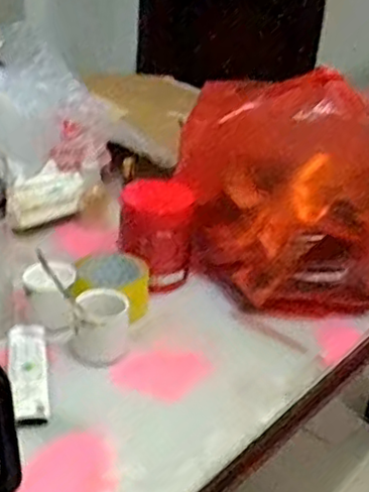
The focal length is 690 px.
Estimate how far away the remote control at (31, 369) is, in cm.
80.2
